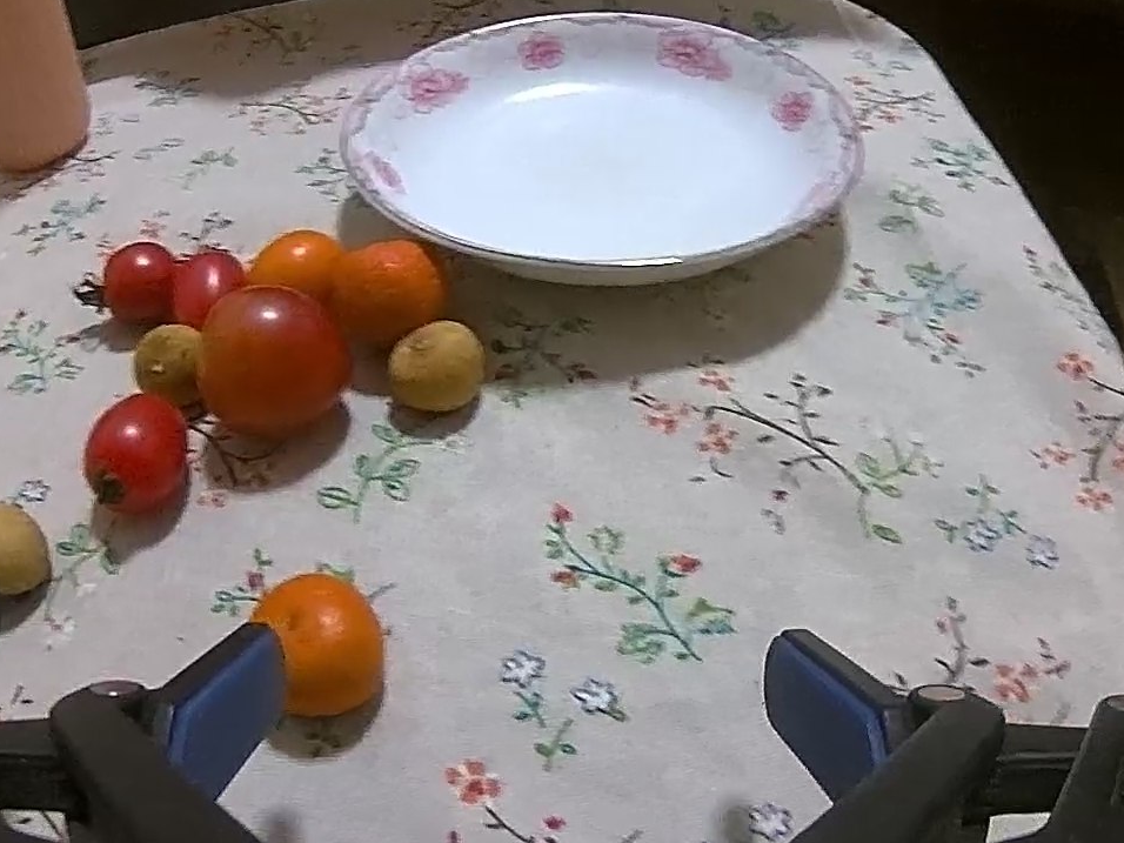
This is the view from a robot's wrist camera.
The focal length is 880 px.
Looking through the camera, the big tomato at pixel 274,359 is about 230 millimetres away.
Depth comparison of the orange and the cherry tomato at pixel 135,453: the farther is the cherry tomato.
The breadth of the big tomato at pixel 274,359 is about 44 millimetres.
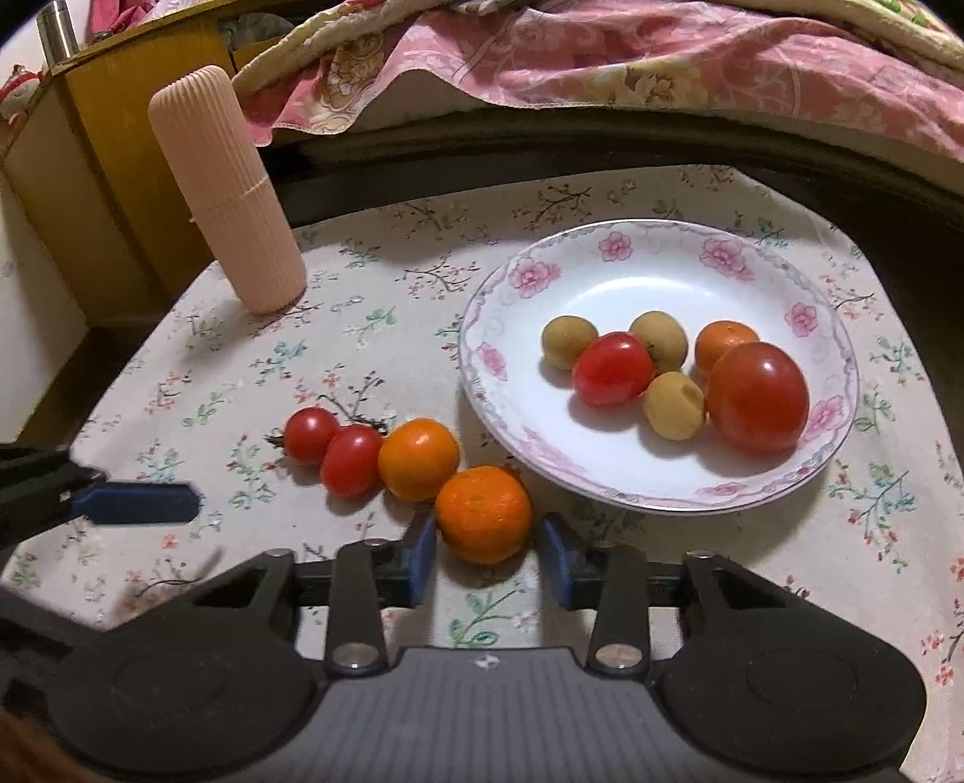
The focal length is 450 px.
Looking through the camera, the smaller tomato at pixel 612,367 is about 179 millimetres away.
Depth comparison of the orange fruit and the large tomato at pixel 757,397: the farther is the orange fruit.
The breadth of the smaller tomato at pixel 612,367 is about 35 millimetres.
